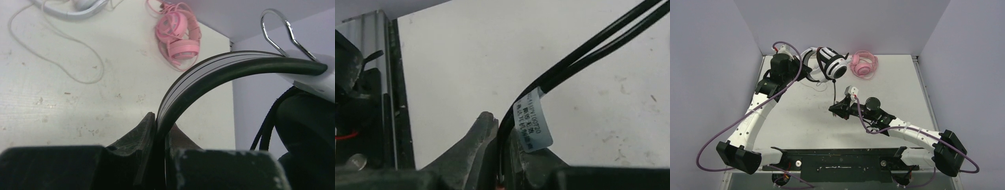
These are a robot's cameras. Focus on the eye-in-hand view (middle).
Relative to the camera, pixel (351, 34) sits at a depth of 0.624m.
In this image, the depth of the small white label seen at (533, 121) is roughly 0.100m.
The distance between the lens and pixel (457, 101) is 0.476m.
Pixel (405, 63) sits 0.550m from the camera.
The estimated depth of pixel (458, 4) from the camera is 0.637m.
Pixel (493, 14) is at a depth of 0.595m.
From where the picture was taken, pixel (640, 126) is about 0.397m away.
The camera sees pixel (346, 73) at a depth of 0.383m.
